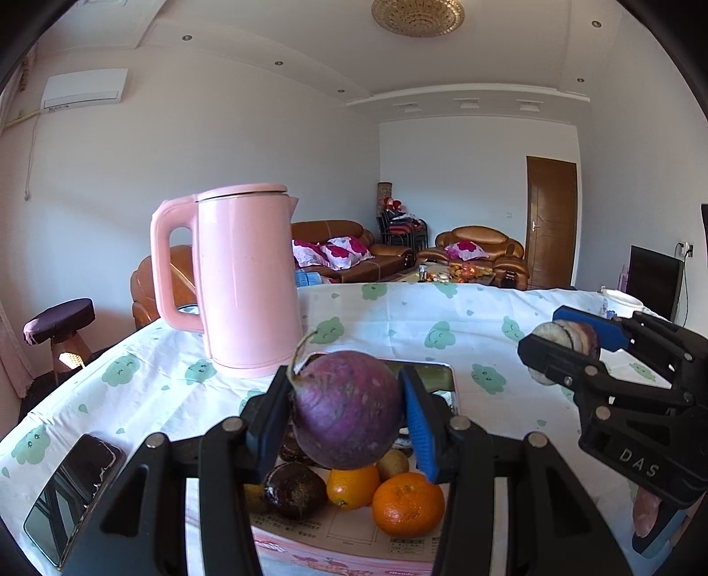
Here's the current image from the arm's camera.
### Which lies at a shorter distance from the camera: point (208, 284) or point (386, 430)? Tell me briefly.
point (386, 430)

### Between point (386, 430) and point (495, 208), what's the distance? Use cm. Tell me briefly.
approx 449.2 cm

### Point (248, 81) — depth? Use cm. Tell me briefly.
209.8 cm or so.

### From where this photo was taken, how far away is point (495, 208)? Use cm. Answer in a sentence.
The depth is 361.6 cm.

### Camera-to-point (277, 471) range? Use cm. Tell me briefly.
About 14.6 cm.

